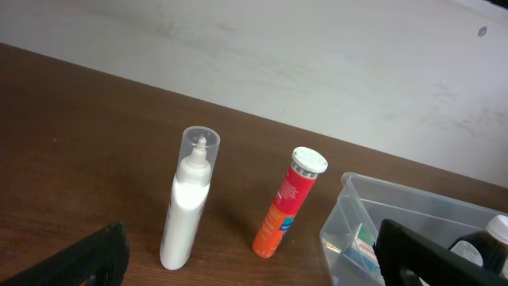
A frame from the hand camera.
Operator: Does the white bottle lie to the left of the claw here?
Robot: Yes.
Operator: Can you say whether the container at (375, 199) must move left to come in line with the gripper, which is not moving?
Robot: Yes.
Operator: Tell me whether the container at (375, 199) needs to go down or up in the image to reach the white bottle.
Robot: up
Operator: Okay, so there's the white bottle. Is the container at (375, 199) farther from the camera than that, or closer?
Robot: farther
